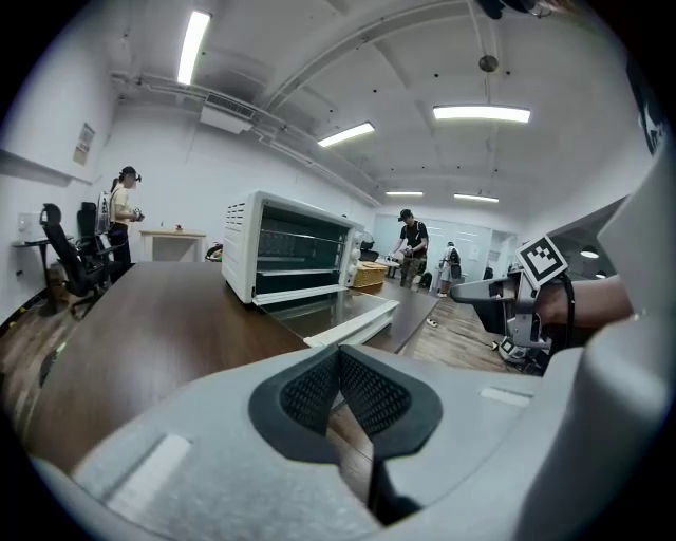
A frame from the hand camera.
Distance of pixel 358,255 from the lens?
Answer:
0.60 meters
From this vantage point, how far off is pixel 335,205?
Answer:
4.95 meters
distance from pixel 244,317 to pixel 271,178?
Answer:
3.99 meters
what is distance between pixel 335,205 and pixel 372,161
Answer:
1.83 meters
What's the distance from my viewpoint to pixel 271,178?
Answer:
3.32 meters
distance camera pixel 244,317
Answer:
0.31 meters
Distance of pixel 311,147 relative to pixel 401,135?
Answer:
2.25 meters
